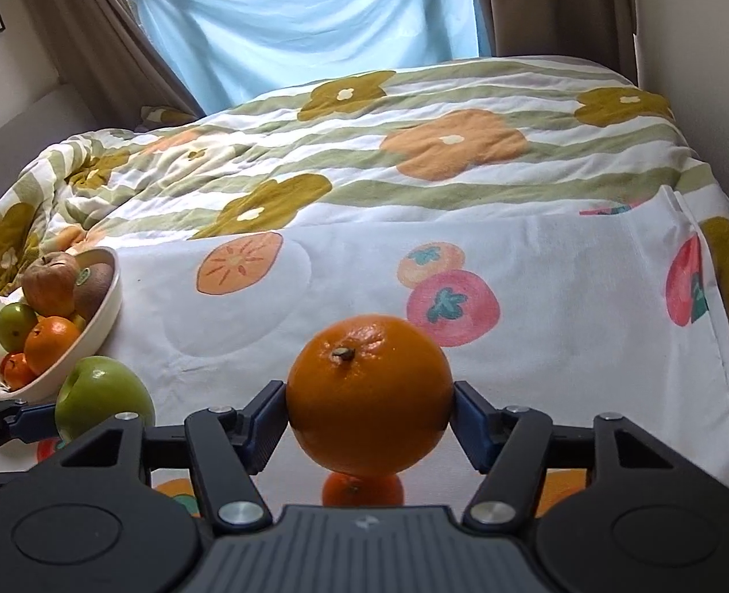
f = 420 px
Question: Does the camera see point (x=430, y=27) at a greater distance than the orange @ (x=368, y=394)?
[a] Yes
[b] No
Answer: a

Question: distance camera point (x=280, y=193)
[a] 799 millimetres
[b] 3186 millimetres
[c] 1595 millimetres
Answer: a

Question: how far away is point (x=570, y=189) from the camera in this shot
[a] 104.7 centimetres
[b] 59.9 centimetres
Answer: b

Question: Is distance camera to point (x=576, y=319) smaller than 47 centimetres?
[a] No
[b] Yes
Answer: b

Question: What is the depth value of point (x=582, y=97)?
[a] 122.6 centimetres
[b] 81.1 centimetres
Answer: b

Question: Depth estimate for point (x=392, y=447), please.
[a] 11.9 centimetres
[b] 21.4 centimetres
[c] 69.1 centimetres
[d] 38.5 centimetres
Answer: a

